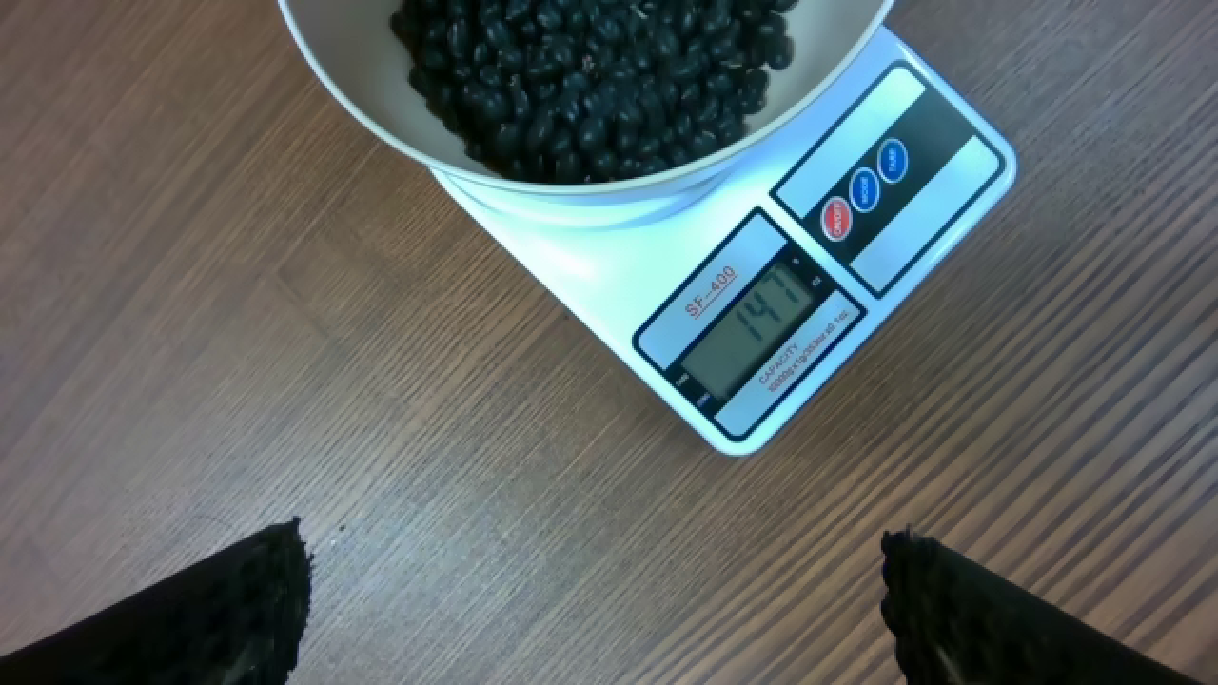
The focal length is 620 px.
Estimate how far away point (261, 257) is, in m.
0.264
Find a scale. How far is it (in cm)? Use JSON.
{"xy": [737, 292], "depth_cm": 22.2}
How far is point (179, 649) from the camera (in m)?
0.068
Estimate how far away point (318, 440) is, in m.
0.257
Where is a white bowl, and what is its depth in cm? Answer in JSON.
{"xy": [356, 56], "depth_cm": 17.8}
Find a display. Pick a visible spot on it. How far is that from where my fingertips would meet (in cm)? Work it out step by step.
Where the fingertips would meet: pixel (605, 563), depth ≈ 9.5 cm
Display: pixel (771, 307), depth ≈ 22.3 cm
Forward = object depth - fingertip depth = 22.3 - 9.5 = 12.8 cm
Right of the fingertips ≈ 5.9 cm
Down from the fingertips ≈ -4.7 cm
Straight-line distance = √(forward² + right² + down²) = √(12.8² + 5.9² + (-4.7)²) = 14.9 cm
